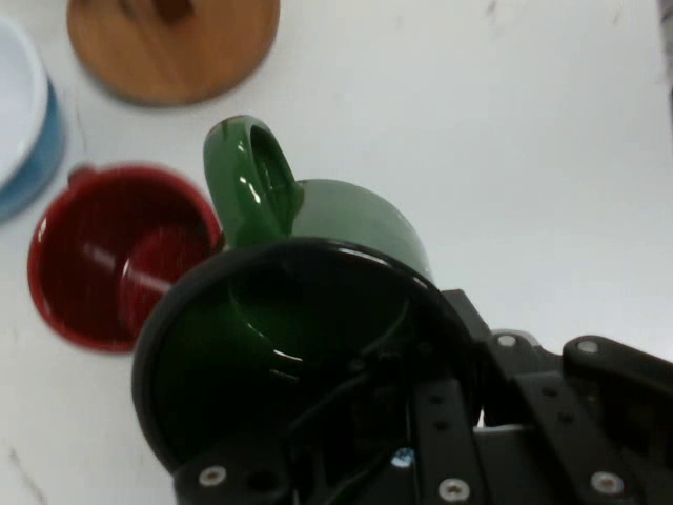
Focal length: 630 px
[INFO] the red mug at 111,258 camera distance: 37 cm
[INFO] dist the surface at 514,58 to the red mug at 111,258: 29 cm
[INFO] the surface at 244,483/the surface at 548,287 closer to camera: the surface at 244,483
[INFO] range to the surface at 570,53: 42 cm
